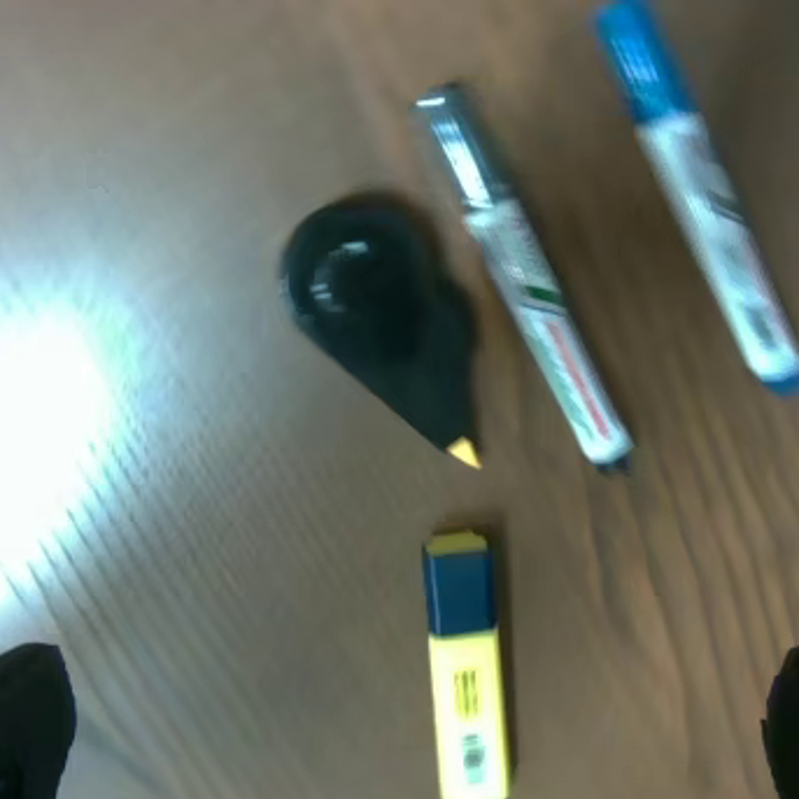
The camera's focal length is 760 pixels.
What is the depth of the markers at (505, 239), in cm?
25.0
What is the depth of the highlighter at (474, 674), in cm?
27.5
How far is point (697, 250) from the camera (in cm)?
25.1
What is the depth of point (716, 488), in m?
0.281
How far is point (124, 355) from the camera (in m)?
0.248
